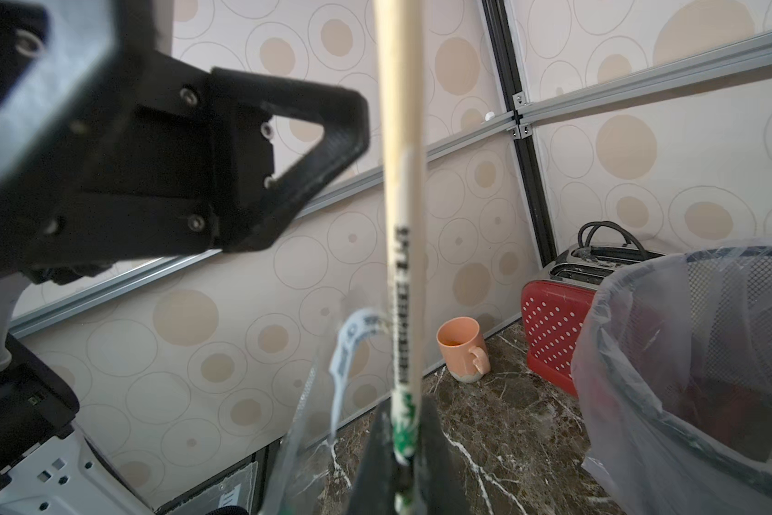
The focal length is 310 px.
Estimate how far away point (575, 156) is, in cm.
61.9
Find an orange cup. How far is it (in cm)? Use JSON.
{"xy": [460, 361], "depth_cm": 59.9}
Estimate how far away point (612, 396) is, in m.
0.232
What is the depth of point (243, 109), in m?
0.121
